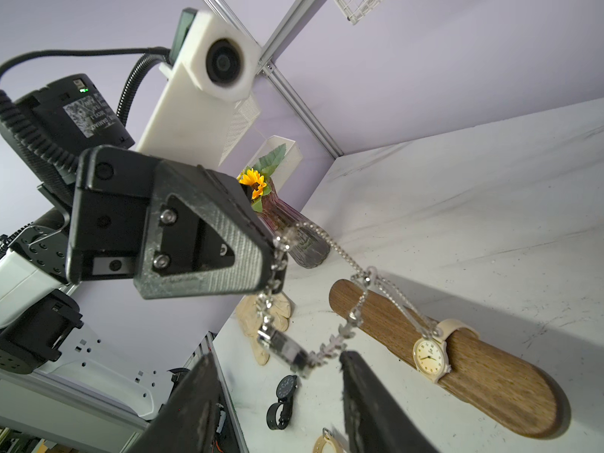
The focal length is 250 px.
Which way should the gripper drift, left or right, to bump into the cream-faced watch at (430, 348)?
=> Right.
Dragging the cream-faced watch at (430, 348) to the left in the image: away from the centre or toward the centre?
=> Toward the centre.
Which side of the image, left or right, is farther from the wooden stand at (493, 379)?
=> Left.
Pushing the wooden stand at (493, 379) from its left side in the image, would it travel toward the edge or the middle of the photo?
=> The edge.
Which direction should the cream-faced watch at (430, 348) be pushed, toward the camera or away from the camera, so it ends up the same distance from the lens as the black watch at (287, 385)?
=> Away from the camera.
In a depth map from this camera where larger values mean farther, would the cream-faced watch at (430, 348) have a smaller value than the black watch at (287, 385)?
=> Yes.
